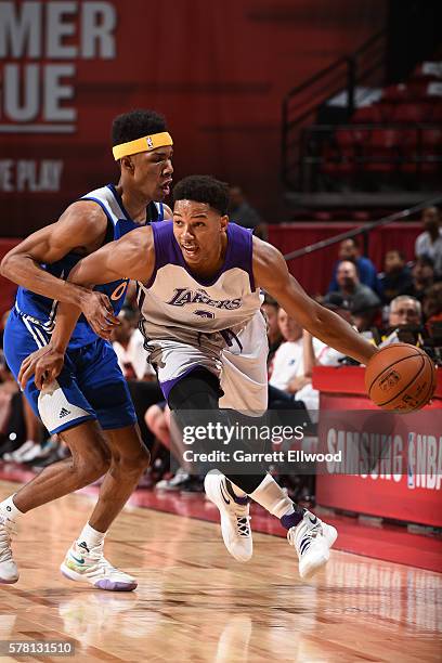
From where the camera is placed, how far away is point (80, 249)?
822 cm

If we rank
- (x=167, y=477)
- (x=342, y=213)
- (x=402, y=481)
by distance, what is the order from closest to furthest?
(x=402, y=481), (x=167, y=477), (x=342, y=213)

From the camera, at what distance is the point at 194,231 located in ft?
24.5

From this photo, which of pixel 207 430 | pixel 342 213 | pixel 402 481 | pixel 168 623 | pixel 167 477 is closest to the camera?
pixel 168 623

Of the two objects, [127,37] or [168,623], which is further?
[127,37]

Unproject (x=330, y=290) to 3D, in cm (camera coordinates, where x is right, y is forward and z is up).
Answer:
(106, 1873, 39)

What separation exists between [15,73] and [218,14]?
9.48 feet

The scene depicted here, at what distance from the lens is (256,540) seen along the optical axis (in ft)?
36.9

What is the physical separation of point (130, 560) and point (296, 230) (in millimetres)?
12191

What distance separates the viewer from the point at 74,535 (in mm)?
11484

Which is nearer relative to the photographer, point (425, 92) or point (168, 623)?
point (168, 623)

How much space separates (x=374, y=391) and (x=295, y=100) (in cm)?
1950

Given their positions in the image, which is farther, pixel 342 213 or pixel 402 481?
pixel 342 213

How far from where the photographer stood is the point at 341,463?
42.0 ft

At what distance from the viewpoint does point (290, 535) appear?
7963mm

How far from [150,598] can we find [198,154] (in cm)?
1869

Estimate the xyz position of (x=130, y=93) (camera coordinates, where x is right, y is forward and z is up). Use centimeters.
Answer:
(-123, 2658, 324)

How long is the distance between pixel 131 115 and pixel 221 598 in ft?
7.08

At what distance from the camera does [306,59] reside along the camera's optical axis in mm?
26699

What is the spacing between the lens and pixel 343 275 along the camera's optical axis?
17830mm

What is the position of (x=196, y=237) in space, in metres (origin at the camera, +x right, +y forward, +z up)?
(-0.09, 7.47, 0.36)

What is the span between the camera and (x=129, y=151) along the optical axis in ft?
27.7

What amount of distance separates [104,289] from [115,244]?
0.77 metres
